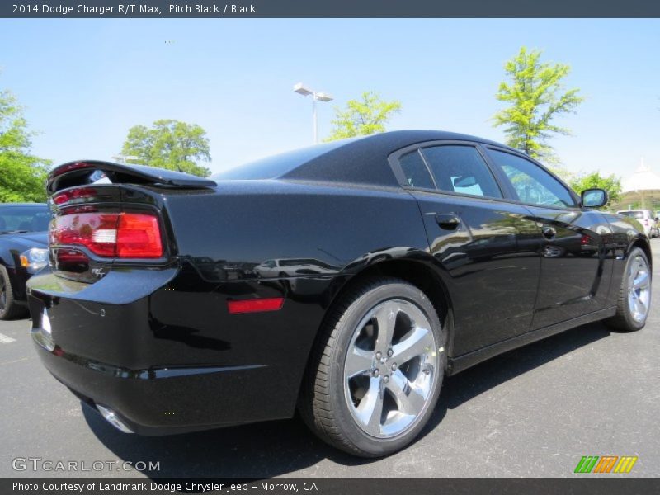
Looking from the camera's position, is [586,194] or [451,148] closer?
[451,148]

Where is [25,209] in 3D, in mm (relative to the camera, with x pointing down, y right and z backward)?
(-493, -4007, -5875)

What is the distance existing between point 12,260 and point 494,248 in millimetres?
4995

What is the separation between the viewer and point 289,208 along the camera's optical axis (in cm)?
169

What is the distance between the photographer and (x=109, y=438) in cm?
213

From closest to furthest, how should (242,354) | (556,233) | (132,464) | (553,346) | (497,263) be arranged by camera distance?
1. (242,354)
2. (132,464)
3. (497,263)
4. (556,233)
5. (553,346)

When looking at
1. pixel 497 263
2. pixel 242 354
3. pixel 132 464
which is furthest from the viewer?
pixel 497 263

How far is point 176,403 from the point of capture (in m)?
1.47

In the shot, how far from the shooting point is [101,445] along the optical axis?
2066 mm

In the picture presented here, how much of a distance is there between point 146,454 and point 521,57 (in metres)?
24.9

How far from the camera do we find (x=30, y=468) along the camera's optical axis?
1.90 meters

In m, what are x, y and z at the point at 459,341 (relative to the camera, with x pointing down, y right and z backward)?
(0.46, 0.64, -2.20)

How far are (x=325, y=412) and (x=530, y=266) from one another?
151 centimetres

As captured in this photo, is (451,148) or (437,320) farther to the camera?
(451,148)

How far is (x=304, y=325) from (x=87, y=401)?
2.82ft

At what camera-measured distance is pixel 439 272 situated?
6.77 feet

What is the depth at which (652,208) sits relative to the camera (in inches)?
2336

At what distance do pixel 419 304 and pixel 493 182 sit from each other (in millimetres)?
1153

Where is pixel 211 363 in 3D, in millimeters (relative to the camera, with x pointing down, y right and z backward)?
(388, -397, -1497)

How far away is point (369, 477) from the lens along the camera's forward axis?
1.76m

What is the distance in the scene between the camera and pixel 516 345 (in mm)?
2545

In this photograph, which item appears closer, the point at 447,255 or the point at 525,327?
the point at 447,255

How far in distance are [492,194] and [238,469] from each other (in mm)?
1995
